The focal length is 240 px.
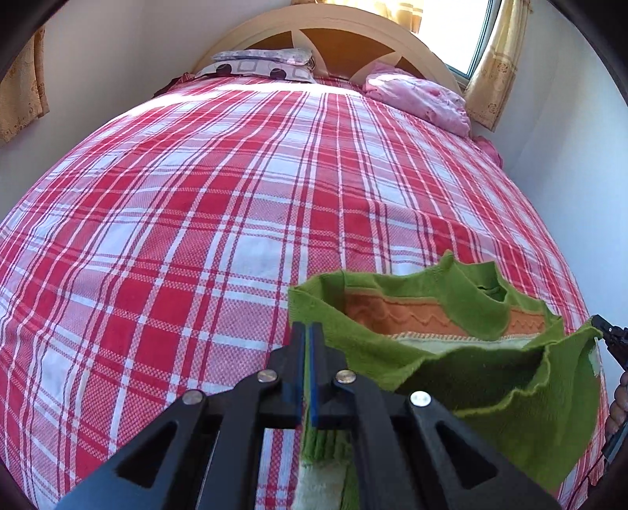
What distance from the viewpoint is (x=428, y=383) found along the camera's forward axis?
0.12 m

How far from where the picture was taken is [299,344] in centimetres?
9.5

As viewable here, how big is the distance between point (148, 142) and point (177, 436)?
1.606 feet

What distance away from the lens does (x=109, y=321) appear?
149mm

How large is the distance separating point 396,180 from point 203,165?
30.5 centimetres

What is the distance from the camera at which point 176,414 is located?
0.172 feet

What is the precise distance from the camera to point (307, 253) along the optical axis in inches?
8.98

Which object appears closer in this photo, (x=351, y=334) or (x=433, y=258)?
(x=351, y=334)

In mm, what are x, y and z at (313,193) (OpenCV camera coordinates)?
(8, -90, 285)

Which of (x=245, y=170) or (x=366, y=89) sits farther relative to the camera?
(x=366, y=89)

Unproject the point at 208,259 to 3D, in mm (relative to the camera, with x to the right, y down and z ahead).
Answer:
(-89, -7, 203)

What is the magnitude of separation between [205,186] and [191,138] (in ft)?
0.61

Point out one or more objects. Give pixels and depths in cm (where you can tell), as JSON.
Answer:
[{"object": "patterned pillow", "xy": [258, 66], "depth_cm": 84.9}, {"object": "curved headboard", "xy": [337, 23]}, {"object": "small green knit sweater", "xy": [471, 365]}]

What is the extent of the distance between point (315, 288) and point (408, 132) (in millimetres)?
664

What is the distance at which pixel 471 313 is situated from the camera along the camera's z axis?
0.20 m

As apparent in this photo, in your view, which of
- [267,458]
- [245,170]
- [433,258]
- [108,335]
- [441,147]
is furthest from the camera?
[441,147]

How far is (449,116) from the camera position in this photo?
832mm

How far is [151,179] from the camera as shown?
0.26 meters
